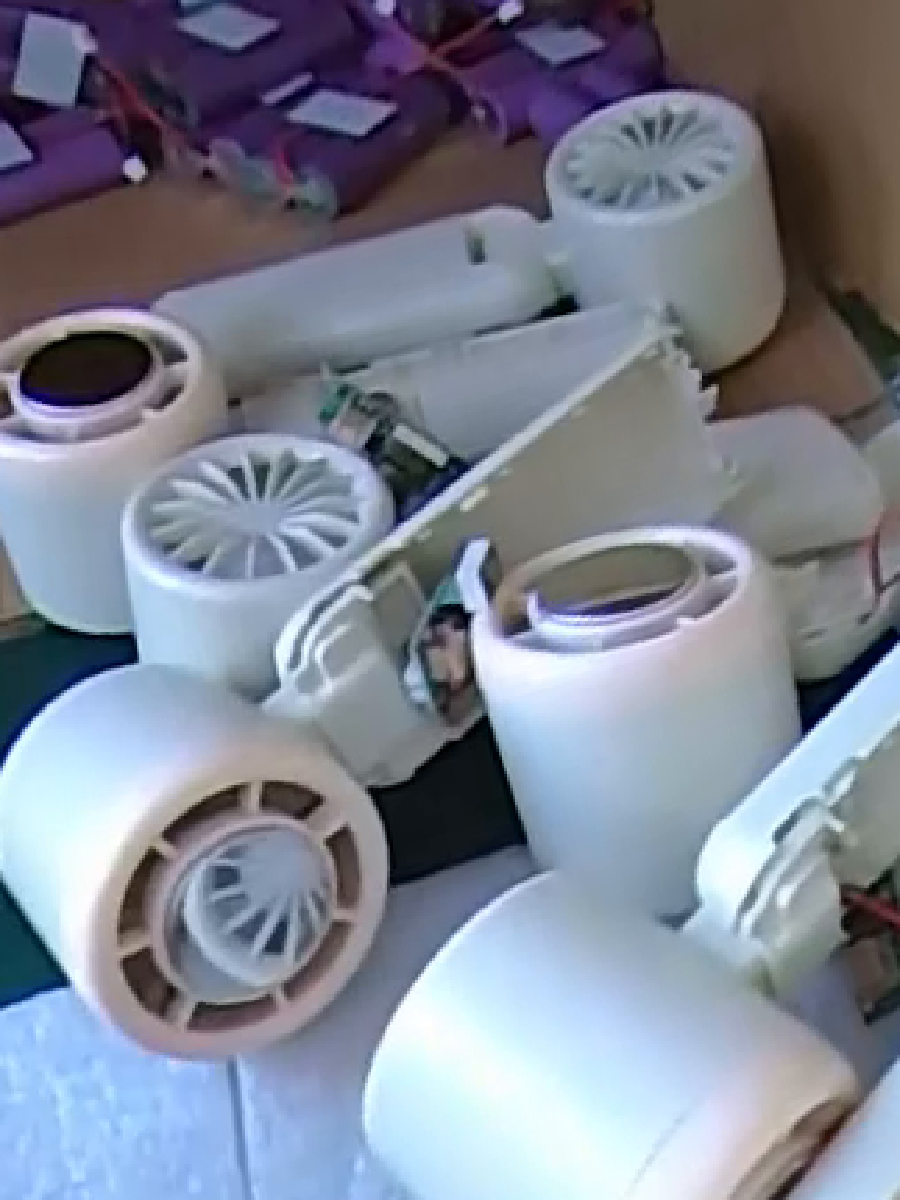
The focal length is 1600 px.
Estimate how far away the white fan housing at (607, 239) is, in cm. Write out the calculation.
Opposite edges: (154, 303), (784, 271)
Real span ≈ 16.3 cm
Apparent span = √((784 − 154)² + (303 − 271)²) = 631 px
Depth = focal length × real span / apparent span = 1600 × 16.3 / 631 = 41.3 cm
